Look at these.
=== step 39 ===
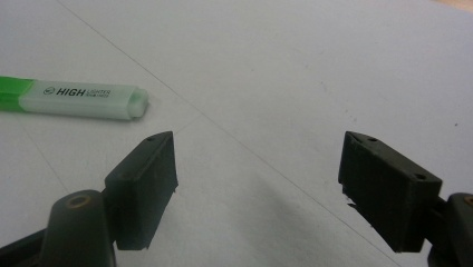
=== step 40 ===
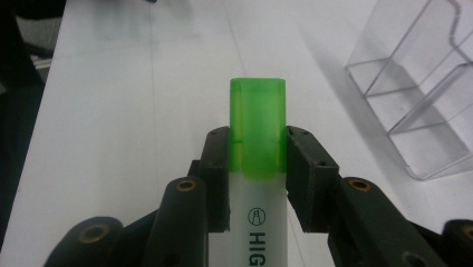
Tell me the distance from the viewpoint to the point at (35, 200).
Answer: About 18.1 centimetres.
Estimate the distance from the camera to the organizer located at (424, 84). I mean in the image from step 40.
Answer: About 22.2 centimetres.
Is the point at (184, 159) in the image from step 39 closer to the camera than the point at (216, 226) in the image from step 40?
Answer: Nope.
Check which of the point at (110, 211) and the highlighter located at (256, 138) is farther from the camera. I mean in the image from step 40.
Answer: The point at (110, 211).
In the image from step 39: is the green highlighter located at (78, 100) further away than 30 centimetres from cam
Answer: Nope.
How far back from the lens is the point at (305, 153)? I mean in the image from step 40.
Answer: About 7.8 centimetres.
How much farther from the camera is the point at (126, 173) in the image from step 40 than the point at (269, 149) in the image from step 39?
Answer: 3.5 centimetres.
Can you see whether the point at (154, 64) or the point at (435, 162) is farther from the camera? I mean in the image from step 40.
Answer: The point at (154, 64).
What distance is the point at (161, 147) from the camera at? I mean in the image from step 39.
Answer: About 8.4 centimetres.
